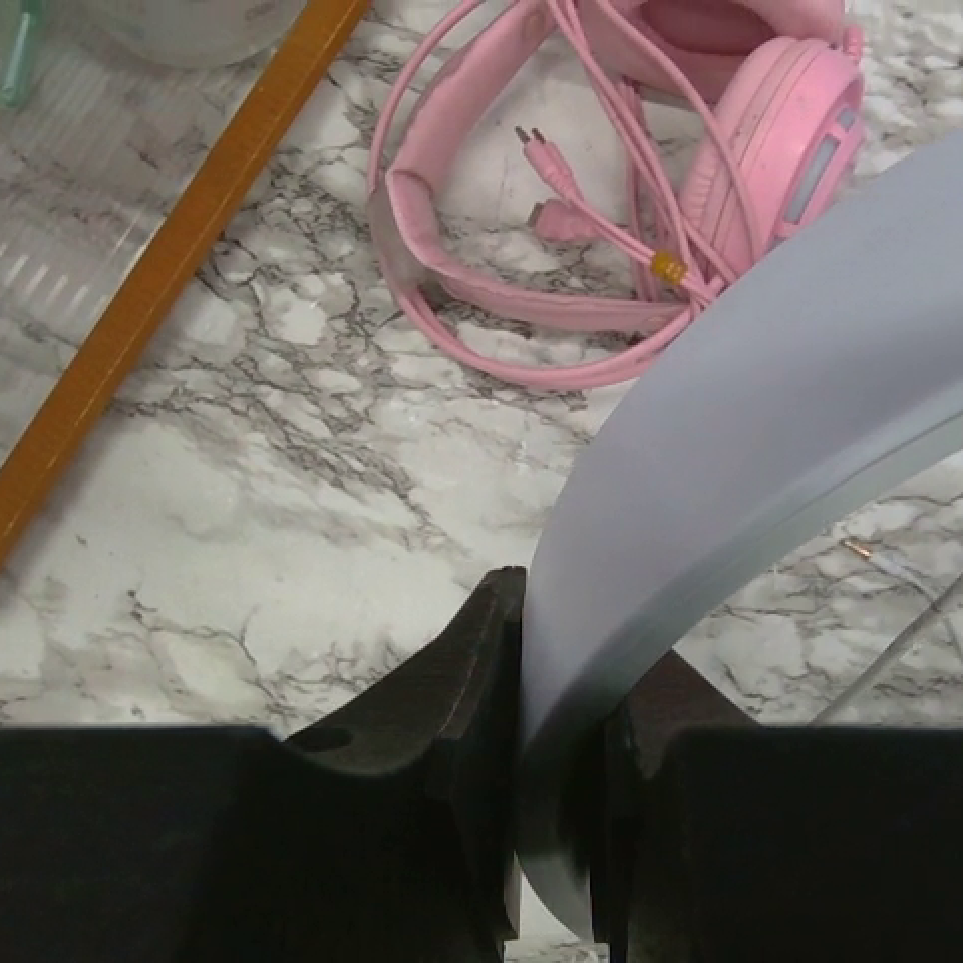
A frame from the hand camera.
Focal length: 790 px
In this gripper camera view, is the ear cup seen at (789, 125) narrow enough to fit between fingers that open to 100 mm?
yes
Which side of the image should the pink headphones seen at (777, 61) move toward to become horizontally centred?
left
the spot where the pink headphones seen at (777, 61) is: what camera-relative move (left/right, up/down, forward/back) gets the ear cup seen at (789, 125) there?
3 mm to the left, then 26 mm up, then 5 mm forward
